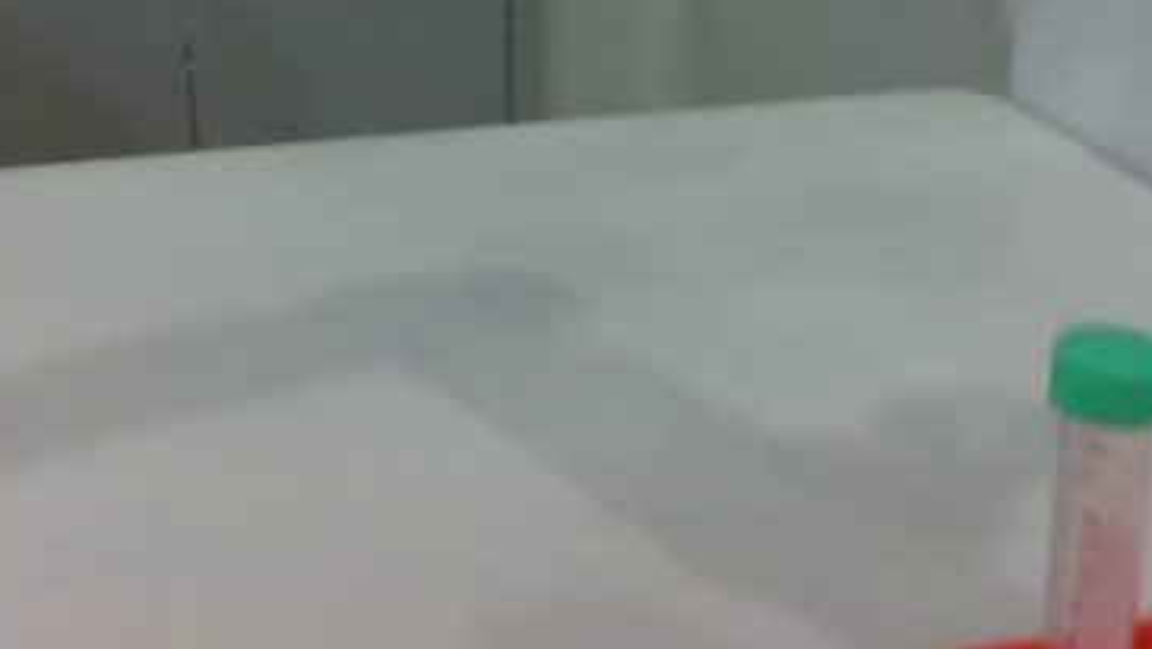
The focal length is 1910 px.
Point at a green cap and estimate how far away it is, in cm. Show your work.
Position in the image: (1115, 375)
Edges: (1112, 327), (1112, 425)
Apparent size = 425 - 327 = 98 px
Physical size ≈ 2.0 cm
Depth = focal length * physical size / apparent size = 1910 * 2.0 / 98 = 39.0 cm
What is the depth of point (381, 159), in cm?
85.7
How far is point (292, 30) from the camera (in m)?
1.68
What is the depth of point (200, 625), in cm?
51.5
